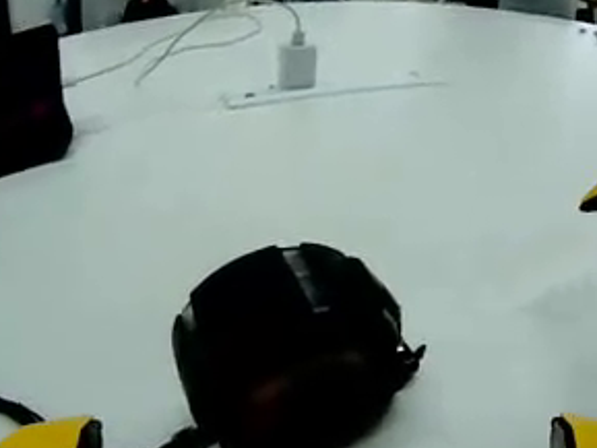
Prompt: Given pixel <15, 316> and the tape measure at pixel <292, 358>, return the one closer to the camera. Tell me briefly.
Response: That's the tape measure at pixel <292, 358>.

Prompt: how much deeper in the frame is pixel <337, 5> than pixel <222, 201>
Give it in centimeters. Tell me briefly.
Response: by 69.3 cm

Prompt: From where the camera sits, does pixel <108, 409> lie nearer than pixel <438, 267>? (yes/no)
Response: Yes.

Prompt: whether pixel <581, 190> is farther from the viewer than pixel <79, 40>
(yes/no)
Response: No.

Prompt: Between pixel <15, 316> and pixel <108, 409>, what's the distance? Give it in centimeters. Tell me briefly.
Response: I'd say 10.5 cm.

